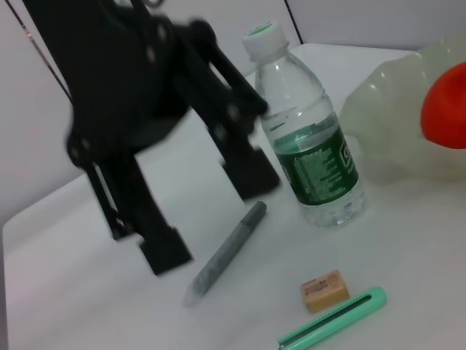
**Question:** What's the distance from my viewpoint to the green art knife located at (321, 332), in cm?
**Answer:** About 35.2 cm

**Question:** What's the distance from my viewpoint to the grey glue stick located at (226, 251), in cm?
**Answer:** About 47.3 cm

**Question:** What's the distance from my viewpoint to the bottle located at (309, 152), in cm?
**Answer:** About 41.3 cm

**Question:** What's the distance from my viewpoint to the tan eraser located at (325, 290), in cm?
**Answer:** About 37.4 cm

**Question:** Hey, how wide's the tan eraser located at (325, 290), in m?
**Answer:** About 0.024 m

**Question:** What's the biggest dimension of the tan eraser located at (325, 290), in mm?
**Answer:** About 33 mm

